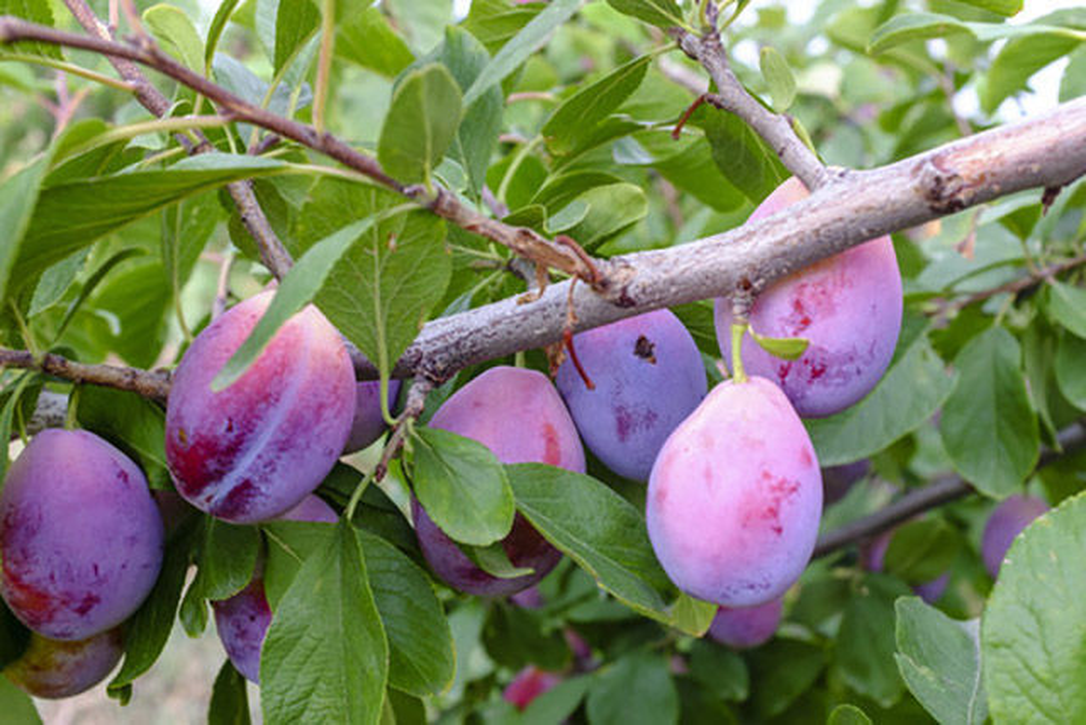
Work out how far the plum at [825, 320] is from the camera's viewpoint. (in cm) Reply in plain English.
I'd say 32.7 cm.
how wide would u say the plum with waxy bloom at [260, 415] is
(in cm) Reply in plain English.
Looks like 4.2 cm.
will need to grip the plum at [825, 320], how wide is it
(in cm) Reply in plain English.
Approximately 4.3 cm.
